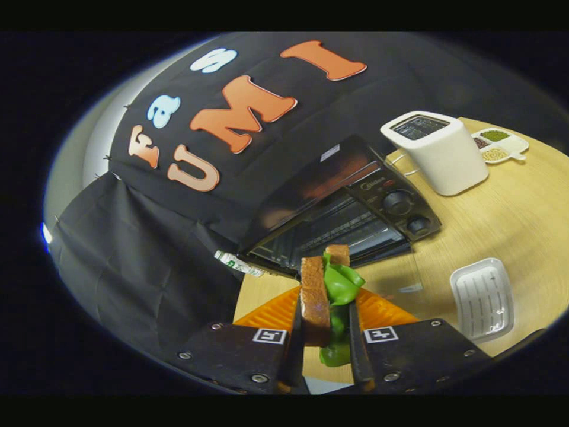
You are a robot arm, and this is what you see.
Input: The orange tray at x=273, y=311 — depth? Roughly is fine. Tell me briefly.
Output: Somewhere near 10 cm.
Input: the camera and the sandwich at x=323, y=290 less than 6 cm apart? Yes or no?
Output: No
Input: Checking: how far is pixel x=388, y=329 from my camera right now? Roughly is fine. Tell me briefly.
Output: 6 cm or so.
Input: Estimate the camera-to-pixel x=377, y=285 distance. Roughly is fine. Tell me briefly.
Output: It's roughly 29 cm from the lens.
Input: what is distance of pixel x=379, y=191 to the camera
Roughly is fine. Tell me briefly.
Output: Approximately 20 cm.
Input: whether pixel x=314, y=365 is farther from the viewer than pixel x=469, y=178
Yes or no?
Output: Yes
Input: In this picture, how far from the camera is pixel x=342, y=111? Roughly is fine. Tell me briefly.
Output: About 55 cm.
